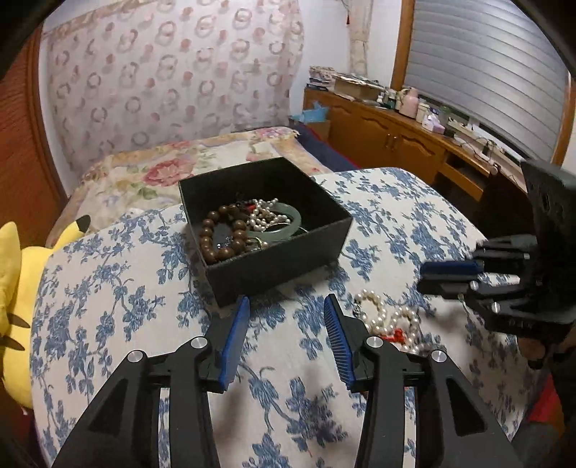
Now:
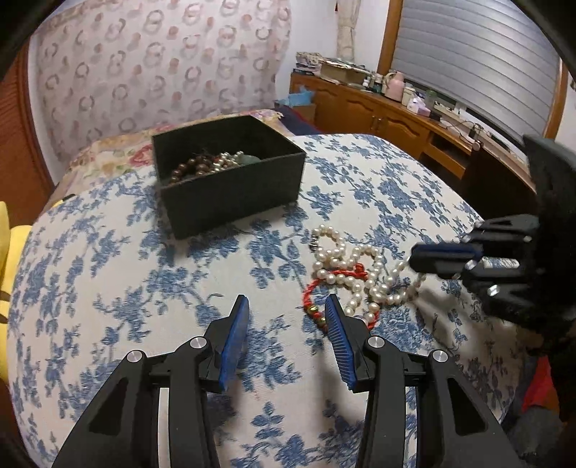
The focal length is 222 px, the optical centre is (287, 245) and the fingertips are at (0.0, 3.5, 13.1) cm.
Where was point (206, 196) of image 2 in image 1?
[252, 270]
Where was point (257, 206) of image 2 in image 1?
[301, 270]
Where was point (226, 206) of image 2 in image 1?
[272, 274]
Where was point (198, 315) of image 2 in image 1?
[252, 389]
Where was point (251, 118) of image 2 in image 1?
[285, 162]
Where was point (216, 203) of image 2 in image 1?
[262, 274]
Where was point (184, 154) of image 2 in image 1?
[212, 196]
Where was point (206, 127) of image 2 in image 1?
[237, 171]
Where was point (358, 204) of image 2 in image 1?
[394, 259]
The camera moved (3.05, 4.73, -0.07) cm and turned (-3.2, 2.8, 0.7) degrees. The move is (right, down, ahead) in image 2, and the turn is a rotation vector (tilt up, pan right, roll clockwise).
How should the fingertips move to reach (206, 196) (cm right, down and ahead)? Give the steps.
Match in image 1: (252, 270)
Lens distortion: small
With the camera's turn undone = (252, 270) rotated by (3.2, -2.8, -0.7) degrees = (241, 258)
Disparity in y = 258 − 196 = 62 px
Pixels from centre = 258 − 245 = 13 px
Depth = (focal length × move down − pixels from centre × move ahead) / disparity = (222 × 4.73 − 13 × (-0.07)) / 62 = (1050.06 − (-0.91)) / 62 = 1050.97 / 62 = 17.0 cm
Right of the camera ≈ -6.7 cm
Down from the camera ≈ -3.9 cm
Offset = (right, down, depth) − fingertips = (-6.7, -3.9, 17.0) − (0.0, 3.5, 13.1) = (-6.7, -7.4, 3.9) cm
Between the fingers? no
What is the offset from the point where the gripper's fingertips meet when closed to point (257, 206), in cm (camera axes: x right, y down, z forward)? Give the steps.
Match in image 1: (301, 270)
Lens distortion: small
With the camera's turn undone = (301, 270) rotated by (3.2, -2.8, -0.7) degrees = (290, 257)
Disparity in y = 257 − 206 = 51 px
Pixels from centre = 257 − 245 = 12 px
Depth = (focal length × move down − pixels from centre × move ahead) / disparity = (222 × 4.73 − 12 × (-0.07)) / 51 = (1050.06 − (-0.84)) / 51 = 1050.9 / 51 = 20.6 cm
Right of the camera = (x − centre x) × depth / focal length = (257 − 287) × 20.6 / 222 = -2.8 cm
Down from the camera = (y − centre y) × depth / focal length = (206 − 245) × 20.6 / 222 = -3.6 cm
Offset = (right, down, depth) − fingertips = (-2.8, -3.6, 20.6) − (0.0, 3.5, 13.1) = (-2.8, -7.1, 7.5) cm
Between the fingers? no
